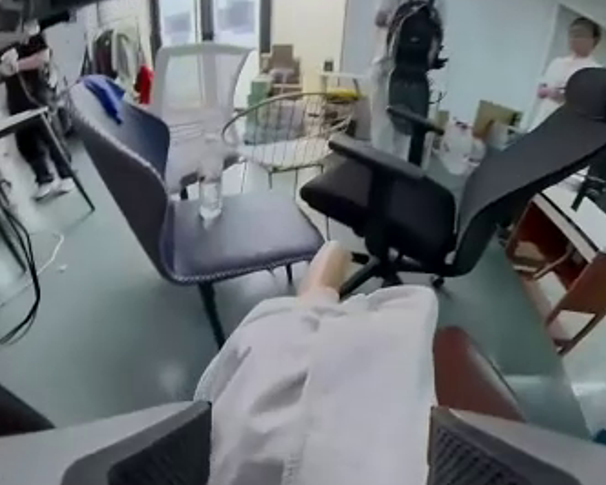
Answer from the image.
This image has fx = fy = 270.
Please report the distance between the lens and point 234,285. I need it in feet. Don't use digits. four feet
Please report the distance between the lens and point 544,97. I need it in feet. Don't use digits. eight feet
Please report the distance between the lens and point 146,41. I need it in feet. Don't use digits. ten feet
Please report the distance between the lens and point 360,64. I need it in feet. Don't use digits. ten feet
